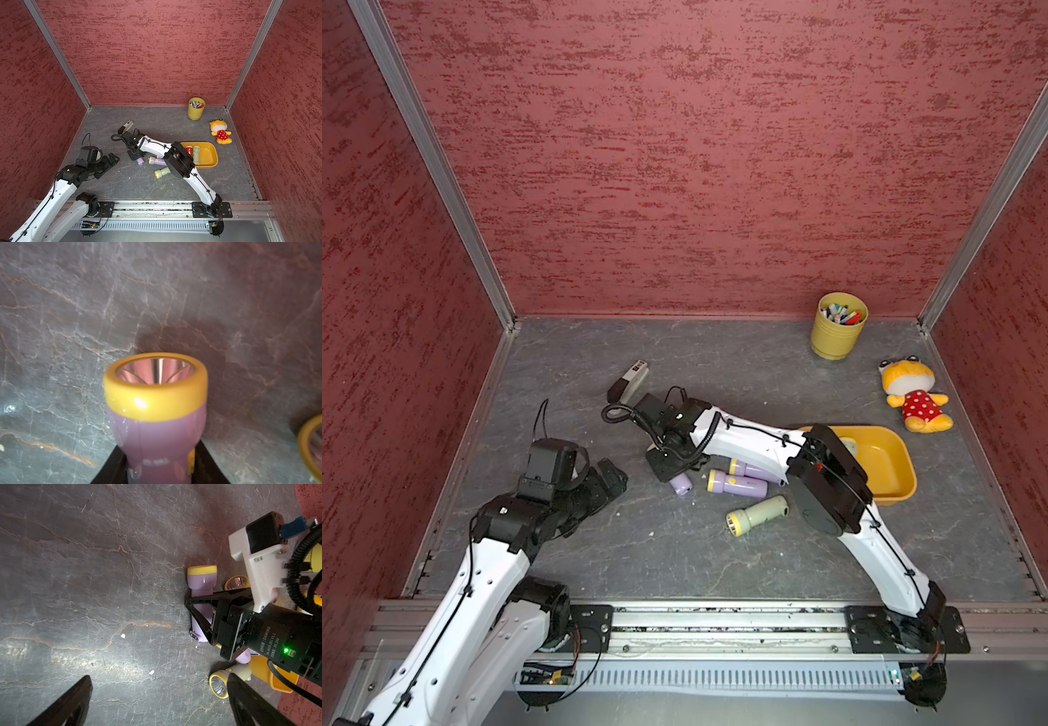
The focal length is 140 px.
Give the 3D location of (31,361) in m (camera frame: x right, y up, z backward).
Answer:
(-0.090, 0.001, -0.092)

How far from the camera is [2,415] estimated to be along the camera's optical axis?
0.104m

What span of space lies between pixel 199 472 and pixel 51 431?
0.363 feet

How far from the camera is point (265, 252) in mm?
70

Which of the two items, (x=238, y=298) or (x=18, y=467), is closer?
(x=238, y=298)

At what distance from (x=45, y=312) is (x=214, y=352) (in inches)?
4.28

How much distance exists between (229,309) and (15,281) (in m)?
0.130

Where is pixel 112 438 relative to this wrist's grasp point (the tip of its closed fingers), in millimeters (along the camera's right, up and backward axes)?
(-35, -4, -7)

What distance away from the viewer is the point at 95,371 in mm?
91

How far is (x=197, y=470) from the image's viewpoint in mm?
66

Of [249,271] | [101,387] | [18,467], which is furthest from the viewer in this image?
[18,467]

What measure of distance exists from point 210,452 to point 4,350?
16.0 centimetres

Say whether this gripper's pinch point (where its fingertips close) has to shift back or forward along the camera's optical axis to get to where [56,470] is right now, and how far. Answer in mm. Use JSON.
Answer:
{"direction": "forward", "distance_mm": 18}

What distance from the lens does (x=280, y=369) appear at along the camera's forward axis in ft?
0.273

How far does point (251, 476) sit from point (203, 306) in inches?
4.67

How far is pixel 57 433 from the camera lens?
0.105 metres

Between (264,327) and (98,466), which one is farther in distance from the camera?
(98,466)

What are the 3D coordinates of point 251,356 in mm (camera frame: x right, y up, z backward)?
(54, 3, -83)

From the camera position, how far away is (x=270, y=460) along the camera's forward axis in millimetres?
99

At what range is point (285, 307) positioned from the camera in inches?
2.97

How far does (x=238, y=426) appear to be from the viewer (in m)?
0.094

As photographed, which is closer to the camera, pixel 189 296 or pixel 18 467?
pixel 189 296

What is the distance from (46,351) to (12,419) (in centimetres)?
6.5

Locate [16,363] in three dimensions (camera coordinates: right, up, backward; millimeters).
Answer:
(-101, 0, -93)

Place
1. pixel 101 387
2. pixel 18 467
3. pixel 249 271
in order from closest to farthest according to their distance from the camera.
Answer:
pixel 249 271, pixel 101 387, pixel 18 467

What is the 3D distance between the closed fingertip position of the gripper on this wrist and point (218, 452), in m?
0.044

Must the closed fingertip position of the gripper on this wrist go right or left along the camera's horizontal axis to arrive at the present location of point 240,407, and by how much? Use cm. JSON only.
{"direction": "right", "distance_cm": 5.4}
